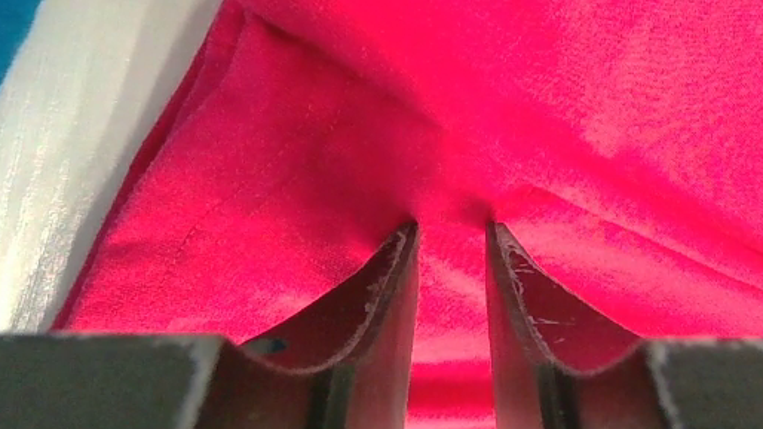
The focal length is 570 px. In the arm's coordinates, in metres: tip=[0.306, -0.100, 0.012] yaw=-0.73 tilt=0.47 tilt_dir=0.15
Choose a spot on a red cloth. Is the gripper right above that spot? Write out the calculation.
Red cloth: at (625, 33)
Where the gripper would land: (448, 230)
Offset right in the picture: about 0.043 m
Offset up in the picture: about 0.048 m
Picture right, in the arm's axes = (cos(yaw), sin(yaw)) = (cos(-0.73), sin(-0.73)) = (0.745, -0.667)
Picture up, in the arm's axes = (-sin(yaw), cos(yaw)) = (0.667, 0.745)
Move = offset right * picture right + offset up * picture up = 0.043 * (0.745, -0.667) + 0.048 * (0.667, 0.745) = (0.064, 0.007) m
Goal = tip + move = (0.306, -0.100) + (0.064, 0.007) = (0.370, -0.093) m
Distance to move = sqrt(0.064^2 + 0.007^2) = 0.064 m
Lined up (within 0.02 m)? 0.064 >= 0.02, so no
